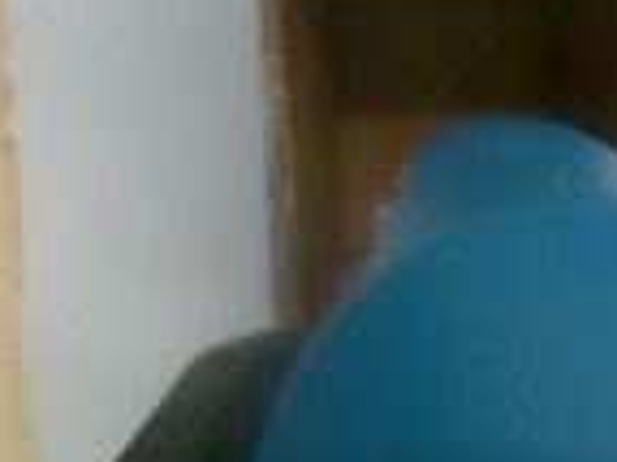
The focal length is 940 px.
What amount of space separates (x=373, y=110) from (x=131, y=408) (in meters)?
0.17

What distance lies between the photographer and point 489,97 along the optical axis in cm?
39.8

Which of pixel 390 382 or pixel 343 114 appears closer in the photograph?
pixel 390 382

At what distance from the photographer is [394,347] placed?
72 millimetres

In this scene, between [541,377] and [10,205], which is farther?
[10,205]

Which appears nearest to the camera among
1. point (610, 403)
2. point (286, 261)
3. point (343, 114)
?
point (610, 403)

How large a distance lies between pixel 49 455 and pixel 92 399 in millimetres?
36

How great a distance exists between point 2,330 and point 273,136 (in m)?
0.26

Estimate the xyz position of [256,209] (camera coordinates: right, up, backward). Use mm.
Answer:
(-21, 9, -422)

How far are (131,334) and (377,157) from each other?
0.452ft

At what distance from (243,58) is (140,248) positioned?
3.74 inches

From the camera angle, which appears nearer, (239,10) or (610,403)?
(610,403)

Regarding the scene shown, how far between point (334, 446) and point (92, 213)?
14.90 inches

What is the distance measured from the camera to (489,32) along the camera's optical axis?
15.57 inches

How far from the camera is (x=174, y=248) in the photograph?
0.43 metres

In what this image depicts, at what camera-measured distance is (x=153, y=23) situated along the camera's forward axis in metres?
0.42

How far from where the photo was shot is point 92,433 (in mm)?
446

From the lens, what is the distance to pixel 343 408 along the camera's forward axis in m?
0.07

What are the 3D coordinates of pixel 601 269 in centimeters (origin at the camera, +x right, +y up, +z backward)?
(2.3, -0.3, -7.1)

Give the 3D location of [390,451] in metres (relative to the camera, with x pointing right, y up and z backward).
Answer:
(0.006, -0.016, -0.067)

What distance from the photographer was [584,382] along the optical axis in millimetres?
64

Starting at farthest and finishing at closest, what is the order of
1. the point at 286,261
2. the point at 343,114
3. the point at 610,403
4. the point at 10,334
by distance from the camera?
the point at 10,334, the point at 343,114, the point at 286,261, the point at 610,403

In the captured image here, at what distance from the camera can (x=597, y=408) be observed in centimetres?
6.3
